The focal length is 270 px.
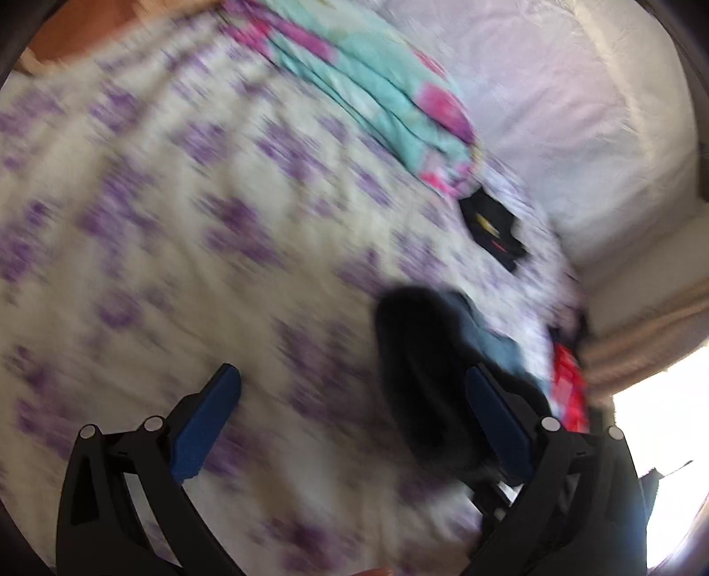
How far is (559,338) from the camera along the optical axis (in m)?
0.667

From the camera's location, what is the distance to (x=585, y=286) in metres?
0.907

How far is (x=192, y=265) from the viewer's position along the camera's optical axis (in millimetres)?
113

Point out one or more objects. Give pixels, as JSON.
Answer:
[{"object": "dark waistband", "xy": [421, 377]}, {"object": "brown pillow", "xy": [66, 40]}]

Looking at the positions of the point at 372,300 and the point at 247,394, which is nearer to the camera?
the point at 247,394

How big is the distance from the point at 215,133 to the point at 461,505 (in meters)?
0.344

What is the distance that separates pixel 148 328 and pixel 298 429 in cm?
8.3

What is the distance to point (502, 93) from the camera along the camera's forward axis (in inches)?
19.77

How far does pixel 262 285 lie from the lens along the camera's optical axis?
13.7 cm

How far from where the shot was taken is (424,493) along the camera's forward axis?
0.150 m

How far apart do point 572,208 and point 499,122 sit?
38.8cm

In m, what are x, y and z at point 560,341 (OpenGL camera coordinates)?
(0.651, -0.159, -0.661)

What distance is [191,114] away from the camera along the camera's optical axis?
0.444 ft

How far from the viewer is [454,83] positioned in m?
0.455

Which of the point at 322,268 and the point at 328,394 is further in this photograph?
the point at 322,268

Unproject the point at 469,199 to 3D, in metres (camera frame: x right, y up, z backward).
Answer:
(0.224, 0.174, -0.467)

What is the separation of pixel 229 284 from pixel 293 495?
0.107m

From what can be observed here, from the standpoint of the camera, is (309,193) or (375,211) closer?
(309,193)
